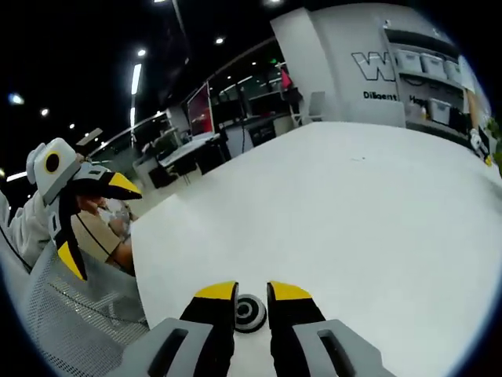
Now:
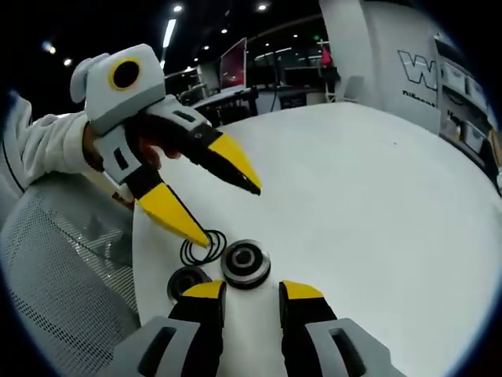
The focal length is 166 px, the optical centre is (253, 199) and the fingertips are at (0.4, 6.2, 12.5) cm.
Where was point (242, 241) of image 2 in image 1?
[240, 297]
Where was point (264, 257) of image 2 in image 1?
[260, 306]
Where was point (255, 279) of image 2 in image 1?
[254, 325]
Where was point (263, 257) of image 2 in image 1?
[259, 306]
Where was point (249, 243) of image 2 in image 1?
[245, 297]
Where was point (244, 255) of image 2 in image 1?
[243, 308]
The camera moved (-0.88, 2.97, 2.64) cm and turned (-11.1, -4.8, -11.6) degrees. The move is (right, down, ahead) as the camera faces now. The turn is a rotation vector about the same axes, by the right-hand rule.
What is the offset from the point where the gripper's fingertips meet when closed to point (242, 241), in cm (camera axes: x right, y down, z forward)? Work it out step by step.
Same point in image 1: (240, 297)
Lens distortion: too large to triangulate
Estimated depth ~ 14.5 cm
Right of the camera = (x - centre x) * depth / focal length = (242 - 253) * 14.5 / 166 = -1.0 cm
Down from the camera = (y - centre y) * depth / focal length = (241 - 199) * 14.5 / 166 = 3.7 cm
Offset = (right, down, depth) - fingertips = (-1.0, 3.7, 14.5) - (0.4, 6.2, 12.5) = (-1.4, -2.5, 2.0) cm
Between the fingers? no
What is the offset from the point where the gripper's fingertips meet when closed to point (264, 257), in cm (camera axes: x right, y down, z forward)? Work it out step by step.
Same point in image 1: (260, 306)
Lens distortion: too large to triangulate
Estimated depth ~ 13.1 cm
Right of the camera = (x - centre x) * depth / focal length = (264 - 253) * 13.1 / 166 = 0.9 cm
Down from the camera = (y - centre y) * depth / focal length = (257 - 199) * 13.1 / 166 = 4.6 cm
Offset = (right, down, depth) - fingertips = (0.9, 4.6, 13.1) - (0.4, 6.2, 12.5) = (0.5, -1.6, 0.6) cm
Between the fingers? maybe
